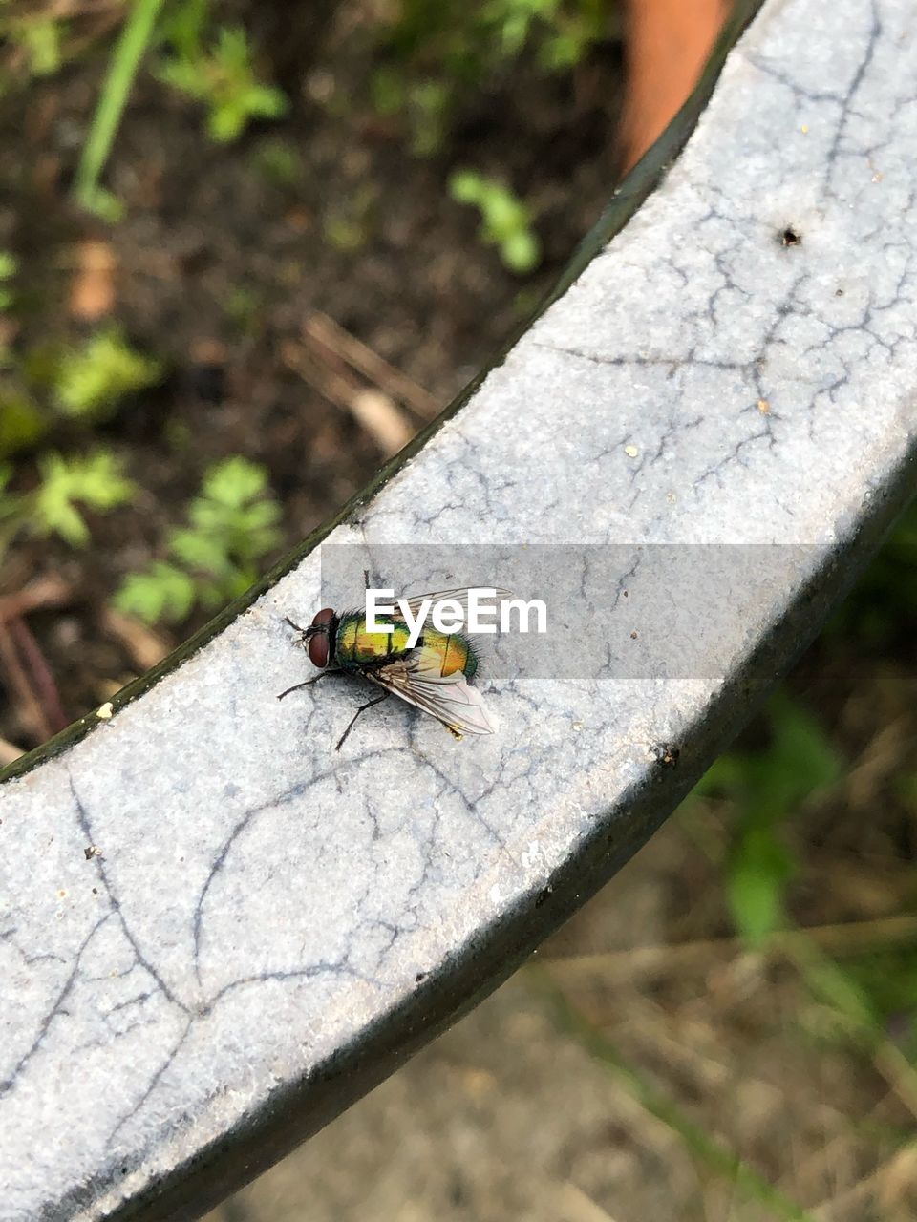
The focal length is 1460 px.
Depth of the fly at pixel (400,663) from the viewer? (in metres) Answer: Approximately 0.081 m.
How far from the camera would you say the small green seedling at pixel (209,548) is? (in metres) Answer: Approximately 0.114 m.
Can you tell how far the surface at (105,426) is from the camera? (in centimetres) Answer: Approximately 12.9 cm.
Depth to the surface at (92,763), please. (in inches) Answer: Approximately 2.8 in.
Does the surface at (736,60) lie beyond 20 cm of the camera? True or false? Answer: False.
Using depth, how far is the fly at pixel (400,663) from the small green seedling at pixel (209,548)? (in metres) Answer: Approximately 0.038 m.
